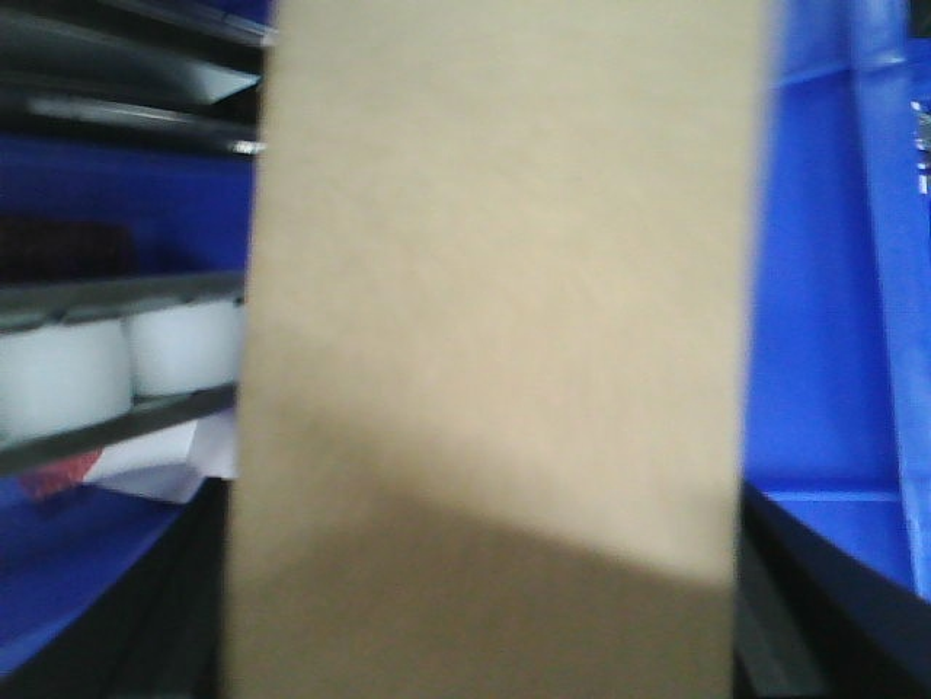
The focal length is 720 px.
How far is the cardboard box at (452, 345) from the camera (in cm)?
7.8
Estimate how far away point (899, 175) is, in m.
0.227
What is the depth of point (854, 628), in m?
0.068
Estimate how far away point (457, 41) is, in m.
0.077
